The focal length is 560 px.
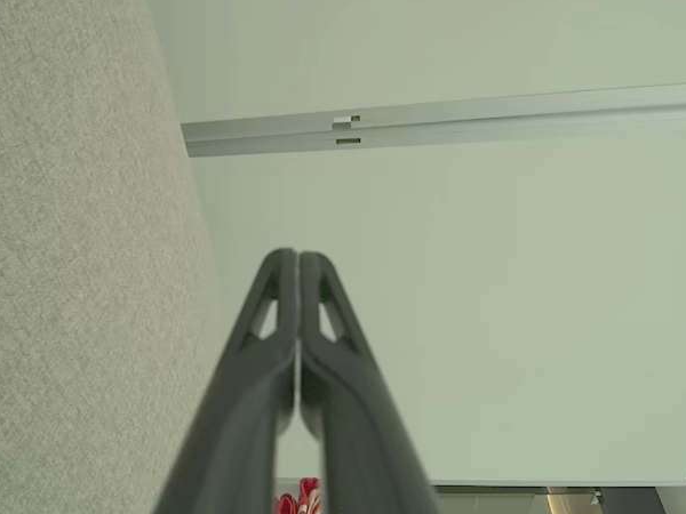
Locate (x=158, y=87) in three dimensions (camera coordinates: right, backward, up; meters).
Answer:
(-0.114, -0.335, 0.107)

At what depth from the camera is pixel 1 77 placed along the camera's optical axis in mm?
182

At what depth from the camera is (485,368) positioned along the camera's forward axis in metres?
1.117

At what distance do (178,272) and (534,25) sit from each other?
53.8cm

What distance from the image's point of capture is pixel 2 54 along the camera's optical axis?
0.602ft

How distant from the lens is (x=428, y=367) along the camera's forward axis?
110.8 cm

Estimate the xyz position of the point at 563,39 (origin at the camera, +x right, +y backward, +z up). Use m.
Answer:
(0.264, -0.686, 0.262)

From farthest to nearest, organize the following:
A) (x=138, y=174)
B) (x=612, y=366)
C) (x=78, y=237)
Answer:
(x=612, y=366) → (x=138, y=174) → (x=78, y=237)

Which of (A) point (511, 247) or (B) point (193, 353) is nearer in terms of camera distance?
(B) point (193, 353)

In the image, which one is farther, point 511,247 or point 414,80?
point 511,247

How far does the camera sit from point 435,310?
1.004 metres

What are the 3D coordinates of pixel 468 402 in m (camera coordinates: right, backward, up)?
(0.257, -1.187, -0.298)

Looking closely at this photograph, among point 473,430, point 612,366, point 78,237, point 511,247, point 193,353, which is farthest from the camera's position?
point 473,430

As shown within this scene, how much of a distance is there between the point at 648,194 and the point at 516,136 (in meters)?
0.226

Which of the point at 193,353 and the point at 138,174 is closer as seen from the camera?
the point at 138,174

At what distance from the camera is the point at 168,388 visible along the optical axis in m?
0.336

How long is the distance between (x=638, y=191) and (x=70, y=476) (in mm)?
838

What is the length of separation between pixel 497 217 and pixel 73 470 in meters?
0.752

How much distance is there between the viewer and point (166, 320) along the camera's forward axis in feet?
1.102

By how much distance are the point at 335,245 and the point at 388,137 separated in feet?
0.663

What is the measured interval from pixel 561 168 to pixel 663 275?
0.282 m

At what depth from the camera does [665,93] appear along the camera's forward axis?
0.738 m

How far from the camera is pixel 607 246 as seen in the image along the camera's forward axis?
90.2 centimetres
